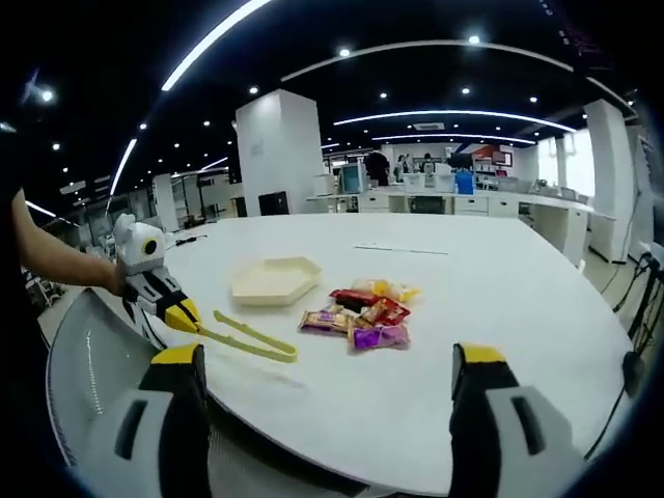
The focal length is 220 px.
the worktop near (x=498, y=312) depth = 28 cm
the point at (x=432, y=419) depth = 15 cm
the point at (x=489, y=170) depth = 372 cm
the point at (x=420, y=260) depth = 53 cm
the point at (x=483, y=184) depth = 326 cm
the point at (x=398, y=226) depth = 90 cm
